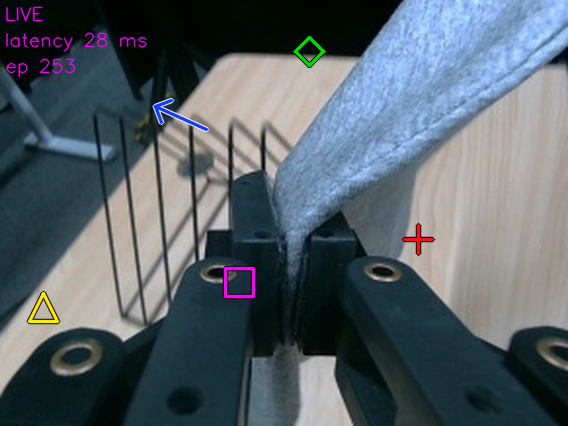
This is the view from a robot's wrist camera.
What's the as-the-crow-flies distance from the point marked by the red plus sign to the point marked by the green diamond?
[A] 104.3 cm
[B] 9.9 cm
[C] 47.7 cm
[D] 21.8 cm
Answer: [A]
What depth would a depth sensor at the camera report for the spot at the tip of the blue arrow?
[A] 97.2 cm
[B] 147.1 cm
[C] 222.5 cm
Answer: [B]
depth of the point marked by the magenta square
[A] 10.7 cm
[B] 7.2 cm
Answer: [B]
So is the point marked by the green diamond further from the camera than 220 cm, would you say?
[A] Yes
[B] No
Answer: [B]
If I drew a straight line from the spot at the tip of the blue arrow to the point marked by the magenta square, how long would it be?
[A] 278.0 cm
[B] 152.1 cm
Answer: [B]
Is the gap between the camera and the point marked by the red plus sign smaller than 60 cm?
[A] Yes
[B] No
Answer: [A]
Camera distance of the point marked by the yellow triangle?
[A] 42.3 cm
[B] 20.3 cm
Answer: [A]
